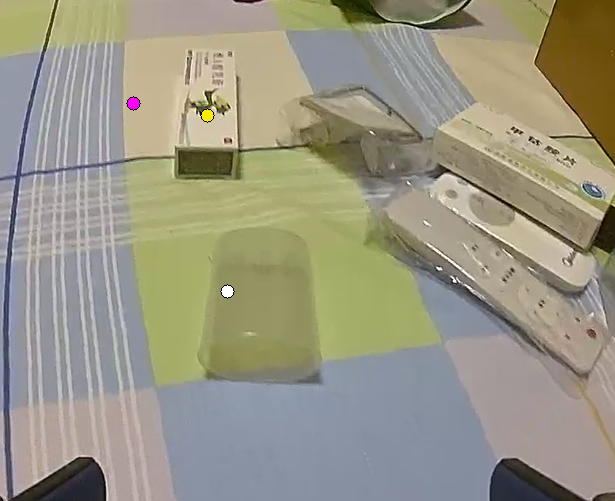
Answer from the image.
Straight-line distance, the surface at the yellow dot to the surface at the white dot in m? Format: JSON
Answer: {"answer_m": 0.124}
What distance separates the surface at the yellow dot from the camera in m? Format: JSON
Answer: {"answer_m": 0.354}
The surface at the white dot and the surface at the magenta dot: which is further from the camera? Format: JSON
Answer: {"answer": "surface at the magenta dot"}
